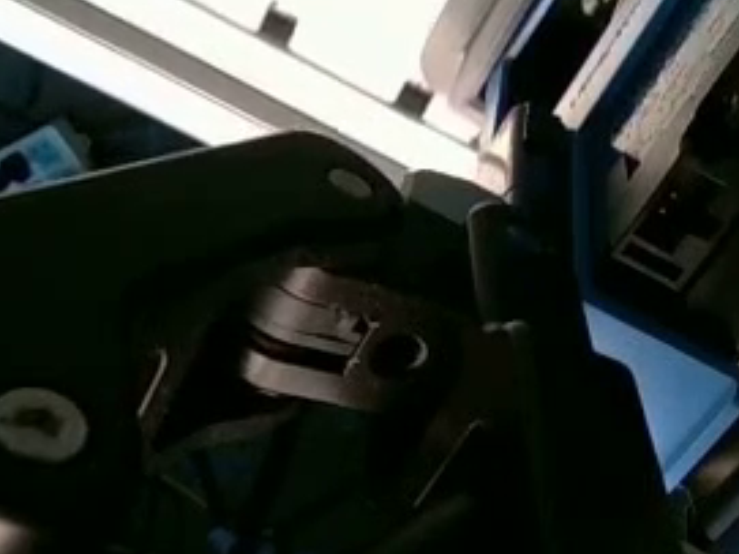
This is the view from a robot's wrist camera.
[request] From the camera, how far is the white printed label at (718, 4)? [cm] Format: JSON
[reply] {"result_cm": 12.7}
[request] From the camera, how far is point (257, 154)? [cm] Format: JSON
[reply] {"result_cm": 11.1}
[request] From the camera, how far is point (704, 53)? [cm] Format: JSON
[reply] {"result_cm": 12.6}
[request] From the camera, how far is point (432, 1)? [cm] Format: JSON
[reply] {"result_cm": 27.5}
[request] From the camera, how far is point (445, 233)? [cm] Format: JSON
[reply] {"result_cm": 12.1}
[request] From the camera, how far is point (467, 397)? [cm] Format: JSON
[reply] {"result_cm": 10.0}
